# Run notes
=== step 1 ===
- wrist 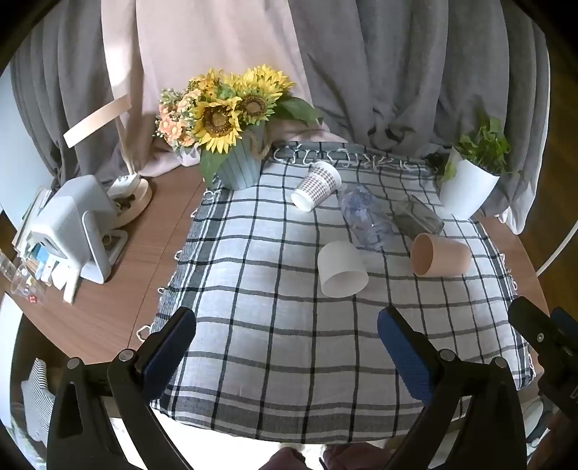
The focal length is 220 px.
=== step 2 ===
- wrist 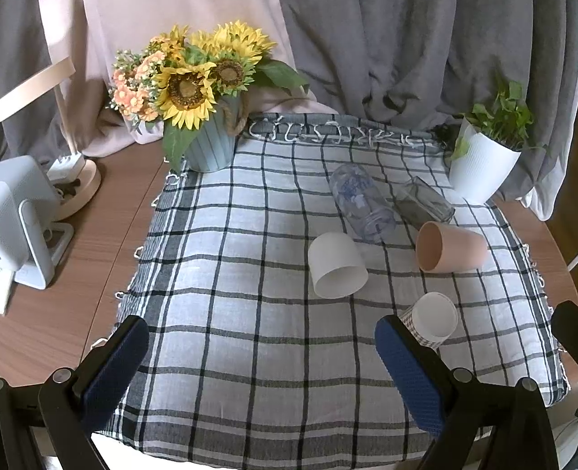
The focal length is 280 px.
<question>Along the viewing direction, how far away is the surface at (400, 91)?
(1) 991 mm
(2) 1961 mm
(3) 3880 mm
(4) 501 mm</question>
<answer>4</answer>
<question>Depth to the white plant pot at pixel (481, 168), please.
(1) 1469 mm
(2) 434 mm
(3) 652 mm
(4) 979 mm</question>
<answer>2</answer>
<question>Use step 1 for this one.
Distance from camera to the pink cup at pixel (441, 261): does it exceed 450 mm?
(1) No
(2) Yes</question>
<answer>1</answer>
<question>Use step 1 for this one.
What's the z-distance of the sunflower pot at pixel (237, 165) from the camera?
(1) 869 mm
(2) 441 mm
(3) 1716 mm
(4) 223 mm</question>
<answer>2</answer>
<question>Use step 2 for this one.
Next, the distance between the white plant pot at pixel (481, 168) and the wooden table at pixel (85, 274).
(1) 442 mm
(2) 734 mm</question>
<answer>2</answer>
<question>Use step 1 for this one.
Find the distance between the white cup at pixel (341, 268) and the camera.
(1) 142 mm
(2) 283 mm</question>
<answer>2</answer>
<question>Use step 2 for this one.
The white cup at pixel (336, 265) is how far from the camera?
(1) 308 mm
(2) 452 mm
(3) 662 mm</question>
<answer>1</answer>
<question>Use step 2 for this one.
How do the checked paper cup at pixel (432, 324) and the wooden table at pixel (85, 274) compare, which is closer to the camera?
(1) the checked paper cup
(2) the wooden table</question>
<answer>1</answer>
